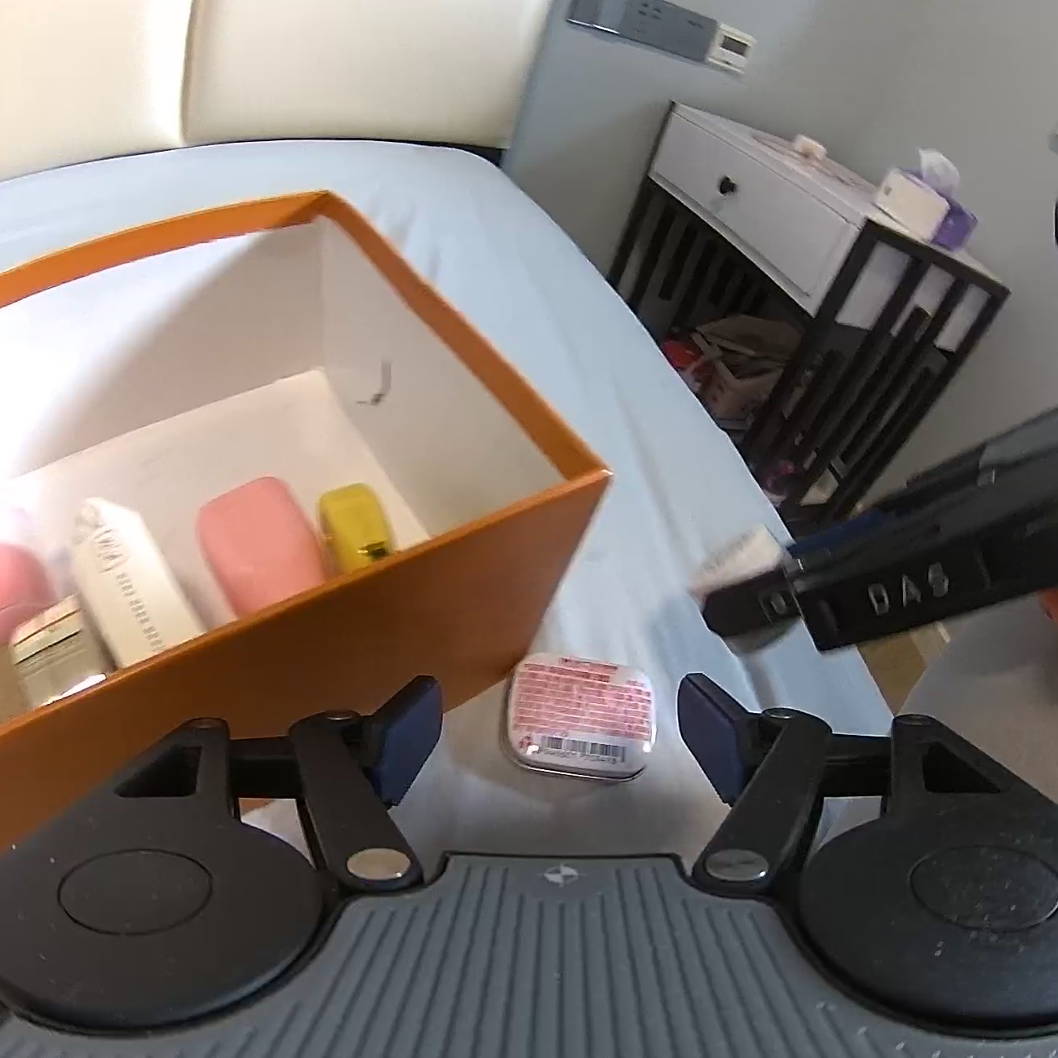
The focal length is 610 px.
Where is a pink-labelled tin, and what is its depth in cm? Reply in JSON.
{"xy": [580, 720], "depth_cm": 22.6}
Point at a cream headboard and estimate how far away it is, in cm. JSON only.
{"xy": [232, 80], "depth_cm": 52.3}
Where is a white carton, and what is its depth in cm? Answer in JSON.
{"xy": [134, 586], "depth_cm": 15.4}
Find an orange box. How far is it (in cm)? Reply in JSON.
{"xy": [395, 602], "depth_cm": 14.0}
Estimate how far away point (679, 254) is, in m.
1.093
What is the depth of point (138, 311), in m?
0.225
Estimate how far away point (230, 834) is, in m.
0.059
